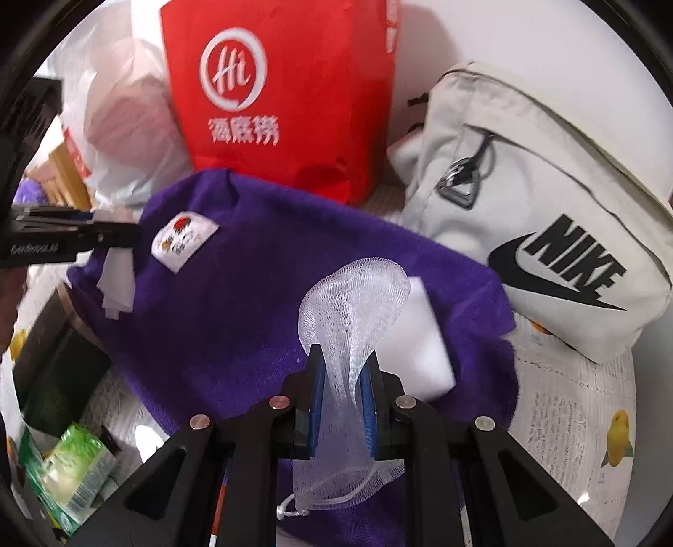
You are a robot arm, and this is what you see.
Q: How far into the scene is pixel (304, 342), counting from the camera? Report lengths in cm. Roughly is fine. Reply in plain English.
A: Pixel (304, 342) sits about 13 cm away.
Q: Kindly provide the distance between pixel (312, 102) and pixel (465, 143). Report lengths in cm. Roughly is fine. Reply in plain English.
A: I'd say 12 cm.
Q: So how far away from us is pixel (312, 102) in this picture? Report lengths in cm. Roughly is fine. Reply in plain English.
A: I'd say 16 cm.
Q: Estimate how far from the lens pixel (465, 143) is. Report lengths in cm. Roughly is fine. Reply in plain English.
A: Estimated at 16 cm.
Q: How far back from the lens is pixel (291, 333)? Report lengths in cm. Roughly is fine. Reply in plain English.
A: Pixel (291, 333) sits about 18 cm away.
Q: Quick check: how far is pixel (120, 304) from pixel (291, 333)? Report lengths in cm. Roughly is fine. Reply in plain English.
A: 14 cm
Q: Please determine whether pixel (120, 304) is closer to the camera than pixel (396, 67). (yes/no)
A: yes
